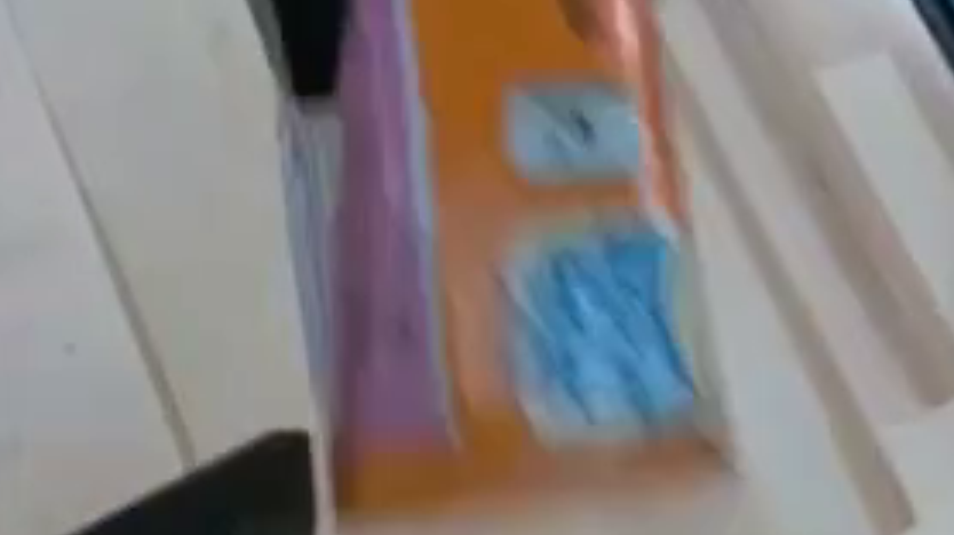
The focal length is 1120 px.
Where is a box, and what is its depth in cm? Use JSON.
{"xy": [502, 173], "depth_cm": 10.9}
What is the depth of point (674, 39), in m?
0.346
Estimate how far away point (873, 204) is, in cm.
34.9
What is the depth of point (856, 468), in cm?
31.5
